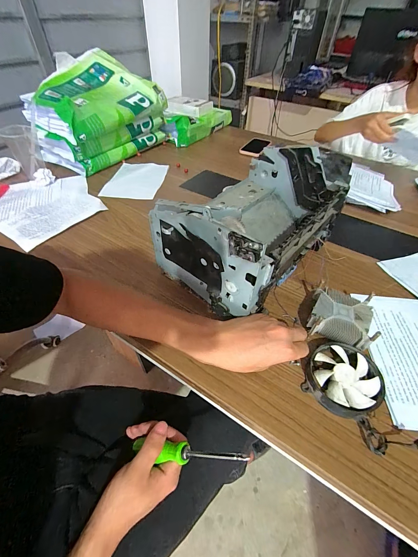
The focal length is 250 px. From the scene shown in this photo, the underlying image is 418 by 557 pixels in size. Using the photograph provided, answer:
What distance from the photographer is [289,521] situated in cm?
76.3

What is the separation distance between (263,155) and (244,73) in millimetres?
1794

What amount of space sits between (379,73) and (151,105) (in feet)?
4.86

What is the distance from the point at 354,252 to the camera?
53.5cm

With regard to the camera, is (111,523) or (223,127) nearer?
(111,523)

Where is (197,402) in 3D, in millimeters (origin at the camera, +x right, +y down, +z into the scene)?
(-18, 204, 406)

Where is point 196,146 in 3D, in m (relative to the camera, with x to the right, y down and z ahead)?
(-0.044, -0.475, 0.897)

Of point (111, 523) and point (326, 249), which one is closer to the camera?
point (111, 523)

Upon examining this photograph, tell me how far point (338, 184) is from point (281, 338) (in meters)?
0.31

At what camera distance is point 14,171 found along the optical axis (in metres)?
0.70

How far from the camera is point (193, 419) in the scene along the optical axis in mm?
377

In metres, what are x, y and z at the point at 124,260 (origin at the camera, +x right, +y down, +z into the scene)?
(-0.169, -0.036, 0.500)

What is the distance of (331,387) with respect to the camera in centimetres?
32.5

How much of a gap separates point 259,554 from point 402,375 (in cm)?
76.8

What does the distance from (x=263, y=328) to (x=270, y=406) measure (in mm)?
109

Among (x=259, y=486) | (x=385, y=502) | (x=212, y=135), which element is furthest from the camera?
(x=212, y=135)

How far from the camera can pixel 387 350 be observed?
0.38 meters

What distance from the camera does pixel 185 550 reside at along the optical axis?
72.6cm

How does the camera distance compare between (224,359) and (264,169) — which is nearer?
(224,359)

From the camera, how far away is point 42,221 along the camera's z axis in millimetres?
557

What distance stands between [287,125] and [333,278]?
170.9cm

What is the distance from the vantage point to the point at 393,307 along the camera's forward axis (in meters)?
0.43

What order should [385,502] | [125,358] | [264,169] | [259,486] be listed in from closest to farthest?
1. [385,502]
2. [264,169]
3. [259,486]
4. [125,358]
